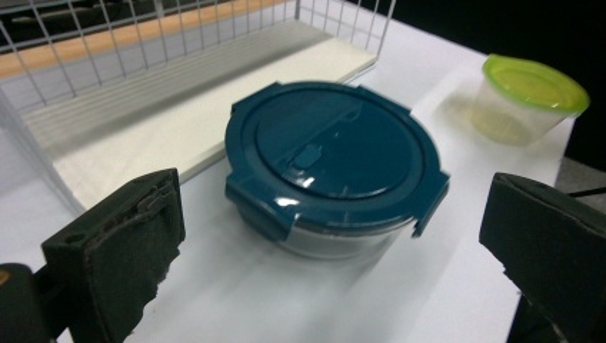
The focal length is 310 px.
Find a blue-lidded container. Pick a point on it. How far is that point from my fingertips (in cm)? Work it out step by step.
Where the fingertips would meet: at (329, 192), depth ≈ 11.4 cm
Blue-lidded container: at (335, 166), depth ≈ 19.4 cm
Forward = object depth − fingertip depth = 19.4 − 11.4 = 8.0 cm
Right of the fingertips ≈ 1.0 cm
Down from the fingertips ≈ -1.1 cm
Total distance = √(forward² + right² + down²) = √(8.0² + 1.0² + (-1.1)²) = 8.1 cm
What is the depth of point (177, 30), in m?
0.436
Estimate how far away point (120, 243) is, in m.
0.062
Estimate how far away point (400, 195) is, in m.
0.187
